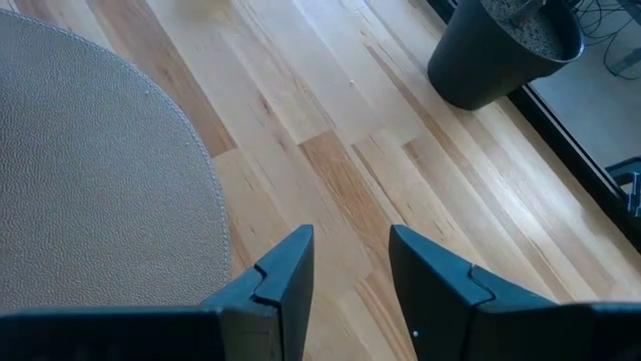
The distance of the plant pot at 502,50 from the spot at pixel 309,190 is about 201 mm.
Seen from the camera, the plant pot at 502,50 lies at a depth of 273 mm.
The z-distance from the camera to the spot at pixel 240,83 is 283 mm.
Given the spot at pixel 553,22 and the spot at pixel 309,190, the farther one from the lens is the spot at pixel 553,22.
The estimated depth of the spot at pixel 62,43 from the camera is 249 mm.
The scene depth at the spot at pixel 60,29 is 254 mm.
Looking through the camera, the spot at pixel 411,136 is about 316 mm away.
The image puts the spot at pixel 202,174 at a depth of 240 mm.
